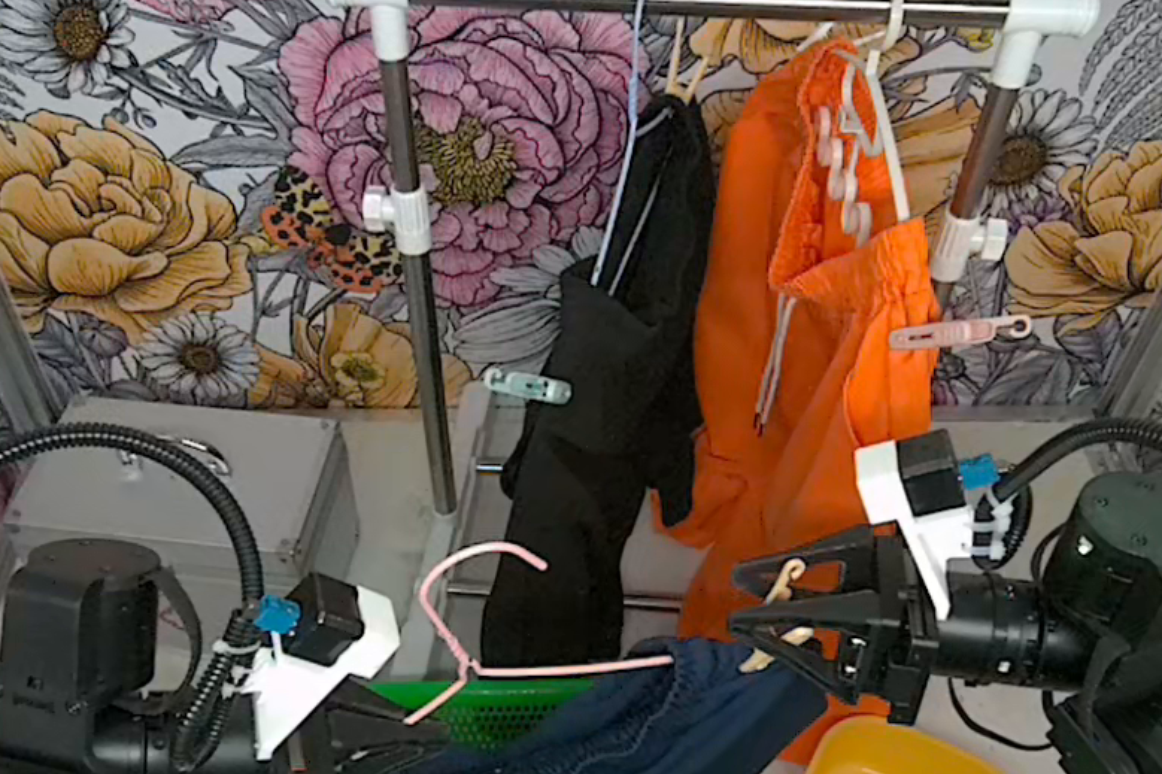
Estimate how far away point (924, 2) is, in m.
0.676
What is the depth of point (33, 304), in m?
1.157
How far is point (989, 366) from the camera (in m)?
1.239
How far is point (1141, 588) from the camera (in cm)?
51.8
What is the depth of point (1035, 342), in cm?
120.9
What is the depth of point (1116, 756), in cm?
53.5
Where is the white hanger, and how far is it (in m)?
(886, 130), 0.704 m
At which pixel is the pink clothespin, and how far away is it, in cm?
(909, 336), 67.5 cm
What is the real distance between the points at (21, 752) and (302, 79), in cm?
68.4
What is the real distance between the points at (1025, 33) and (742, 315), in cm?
35.6
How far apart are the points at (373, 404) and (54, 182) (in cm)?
39.0
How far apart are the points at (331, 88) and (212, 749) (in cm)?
66.3
